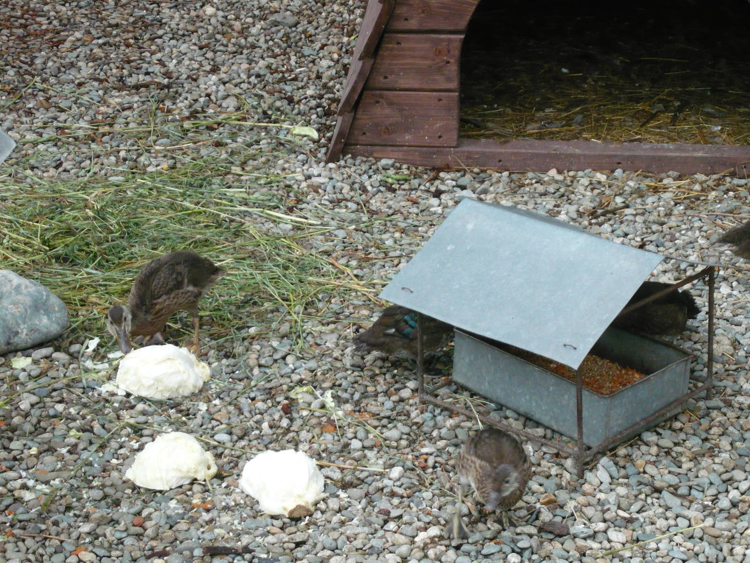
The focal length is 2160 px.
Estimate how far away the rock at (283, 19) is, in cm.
569.7
